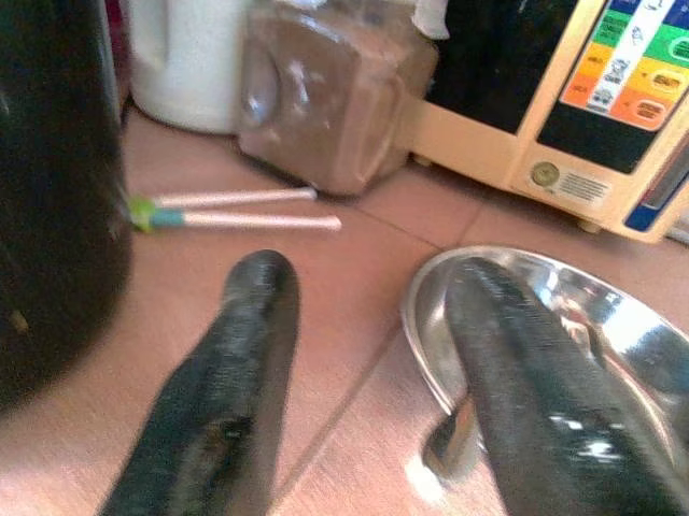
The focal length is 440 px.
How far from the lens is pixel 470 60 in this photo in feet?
1.072

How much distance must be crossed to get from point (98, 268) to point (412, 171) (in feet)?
0.946

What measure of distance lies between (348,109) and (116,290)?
17.2 cm

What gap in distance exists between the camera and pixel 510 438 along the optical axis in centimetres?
6.5

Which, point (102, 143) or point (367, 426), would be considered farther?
point (367, 426)

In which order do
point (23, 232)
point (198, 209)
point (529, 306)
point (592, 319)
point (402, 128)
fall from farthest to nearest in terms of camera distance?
point (402, 128), point (198, 209), point (592, 319), point (23, 232), point (529, 306)

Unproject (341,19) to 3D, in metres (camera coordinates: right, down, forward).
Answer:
(-0.004, -0.143, 0.257)

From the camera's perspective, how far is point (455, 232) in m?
0.329

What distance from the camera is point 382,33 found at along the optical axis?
0.262 m

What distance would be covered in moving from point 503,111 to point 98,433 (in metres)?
0.327

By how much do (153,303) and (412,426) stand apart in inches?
5.29

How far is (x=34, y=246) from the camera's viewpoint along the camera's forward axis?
0.439 ft

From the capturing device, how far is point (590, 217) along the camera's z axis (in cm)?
34.3

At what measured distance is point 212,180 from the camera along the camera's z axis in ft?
1.007

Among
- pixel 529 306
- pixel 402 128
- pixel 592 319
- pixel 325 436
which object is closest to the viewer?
pixel 529 306

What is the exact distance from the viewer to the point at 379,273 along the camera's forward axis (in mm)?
267

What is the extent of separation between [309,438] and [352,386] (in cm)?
3.3

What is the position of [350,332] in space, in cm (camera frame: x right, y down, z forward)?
(0.1, 3.8, 22.3)

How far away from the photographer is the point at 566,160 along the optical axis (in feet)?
1.081

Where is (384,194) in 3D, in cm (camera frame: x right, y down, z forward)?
(2.9, -5.2, 34.8)

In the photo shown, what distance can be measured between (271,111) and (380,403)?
208 mm

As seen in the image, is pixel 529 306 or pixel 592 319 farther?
pixel 592 319

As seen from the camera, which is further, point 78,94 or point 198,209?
point 198,209
